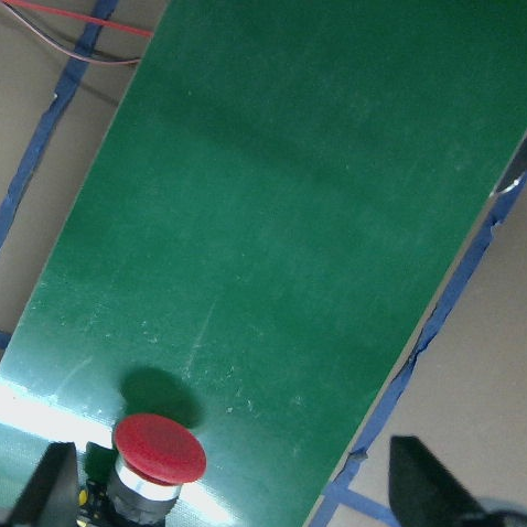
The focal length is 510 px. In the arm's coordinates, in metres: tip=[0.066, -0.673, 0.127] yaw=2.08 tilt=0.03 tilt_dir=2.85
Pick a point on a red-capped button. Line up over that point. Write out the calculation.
Red-capped button: at (157, 445)
Spot straight below the gripper: (217, 389)
Offset right in the picture ≈ -0.026 m
Offset up in the picture ≈ -0.020 m
Picture right, in the arm's axes = (cos(yaw), sin(yaw)) = (cos(2.08), sin(2.08)) = (-0.487, 0.873)
Picture up, in the arm's axes = (-sin(yaw), cos(yaw)) = (-0.873, -0.487)
Move = offset right × picture right + offset up × picture up = -0.026 × (-0.487, 0.873) + (-0.020) × (-0.873, -0.487) = (0.030, -0.013) m
Target = tip + move = (0.066, -0.673) + (0.030, -0.013) = (0.096, -0.686) m
Length of the move = √(0.030² + (-0.013)²) = 0.033 m
Lined up before the move (within 0.02 m)? 0.033 ≥ 0.02, so no
